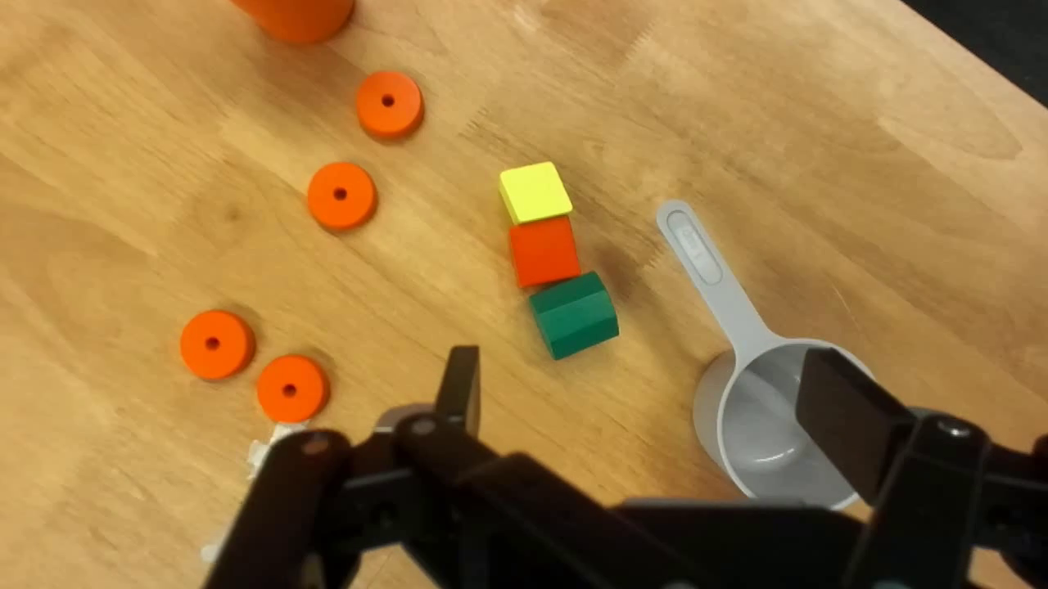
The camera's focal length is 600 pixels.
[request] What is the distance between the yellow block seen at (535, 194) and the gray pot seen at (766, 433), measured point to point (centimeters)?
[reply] 19.0 centimeters
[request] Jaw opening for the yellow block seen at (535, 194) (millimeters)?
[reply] 32 millimeters
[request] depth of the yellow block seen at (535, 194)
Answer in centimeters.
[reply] 31.0 centimeters
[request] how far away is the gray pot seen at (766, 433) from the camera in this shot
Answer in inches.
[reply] 13.6 inches
